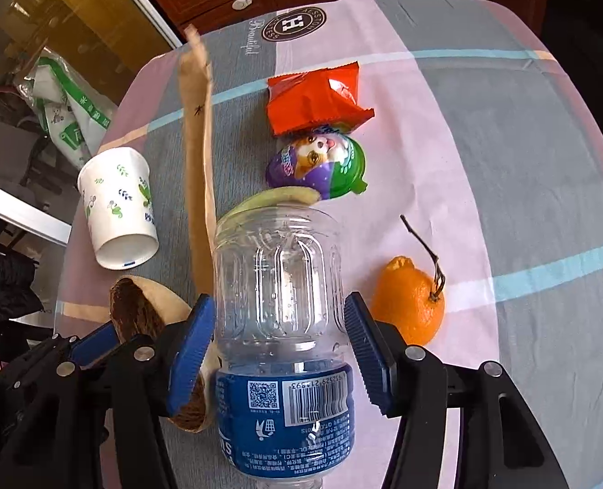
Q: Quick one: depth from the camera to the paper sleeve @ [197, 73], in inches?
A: Close to 5.5 in.
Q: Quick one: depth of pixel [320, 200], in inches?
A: Close to 7.1 in.
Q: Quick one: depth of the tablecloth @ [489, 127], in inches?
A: Close to 6.4 in.
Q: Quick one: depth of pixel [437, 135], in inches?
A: Close to 6.8 in.
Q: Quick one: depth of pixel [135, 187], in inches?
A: Close to 7.3 in.
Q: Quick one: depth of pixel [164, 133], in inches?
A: Close to 10.0 in.
